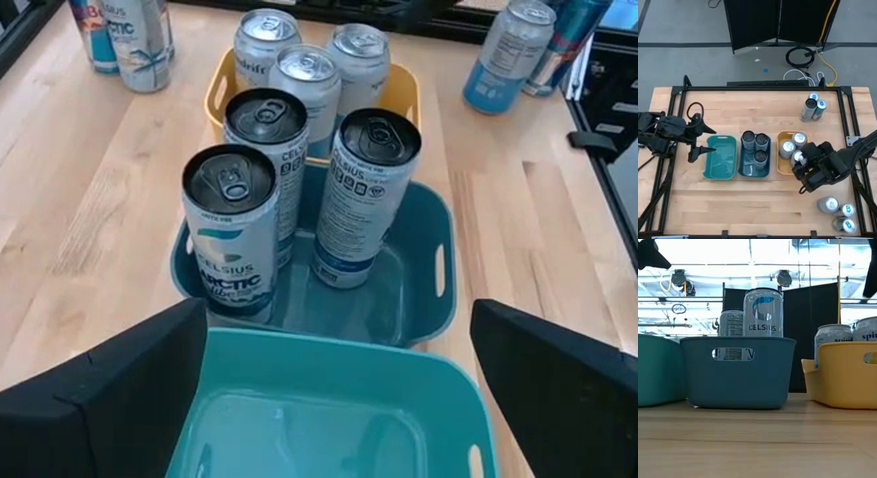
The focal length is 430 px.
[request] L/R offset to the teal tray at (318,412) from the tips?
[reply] Should be 0.3 cm to the left.
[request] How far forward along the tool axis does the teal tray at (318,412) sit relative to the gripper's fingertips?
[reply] Around 16.6 cm to go.
